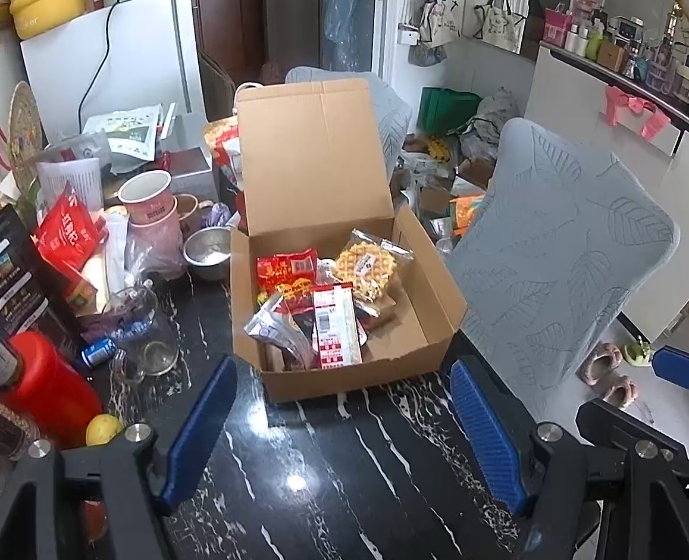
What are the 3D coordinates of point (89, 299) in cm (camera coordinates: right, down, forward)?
(-36.2, 3.3, 42.9)

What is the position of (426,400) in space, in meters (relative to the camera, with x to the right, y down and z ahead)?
(0.107, 0.158, 0.455)

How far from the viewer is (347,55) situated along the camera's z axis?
187.0 centimetres

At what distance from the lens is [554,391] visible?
0.669m

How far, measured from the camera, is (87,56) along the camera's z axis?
0.652 meters

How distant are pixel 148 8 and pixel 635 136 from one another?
170.8 centimetres

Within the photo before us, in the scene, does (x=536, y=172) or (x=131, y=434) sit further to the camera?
(x=536, y=172)

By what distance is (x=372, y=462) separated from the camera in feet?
1.304

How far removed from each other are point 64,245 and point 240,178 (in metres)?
0.325

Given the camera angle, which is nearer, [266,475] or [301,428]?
[266,475]

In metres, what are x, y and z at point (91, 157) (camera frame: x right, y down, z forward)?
(-0.454, -0.214, 0.513)

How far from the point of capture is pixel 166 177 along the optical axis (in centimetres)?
49.9

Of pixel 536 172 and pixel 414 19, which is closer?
pixel 536 172

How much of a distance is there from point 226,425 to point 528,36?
2981mm

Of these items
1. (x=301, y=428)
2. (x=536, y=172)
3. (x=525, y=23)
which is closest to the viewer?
(x=301, y=428)

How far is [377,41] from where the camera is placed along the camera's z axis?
5.553 ft

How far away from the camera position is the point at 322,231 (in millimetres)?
559

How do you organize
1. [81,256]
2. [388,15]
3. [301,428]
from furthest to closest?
[388,15], [81,256], [301,428]

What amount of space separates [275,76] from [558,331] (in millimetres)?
3480

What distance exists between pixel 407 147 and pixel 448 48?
714 millimetres

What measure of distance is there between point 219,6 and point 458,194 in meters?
3.109

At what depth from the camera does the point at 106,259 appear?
1.570ft

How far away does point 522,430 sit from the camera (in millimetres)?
80
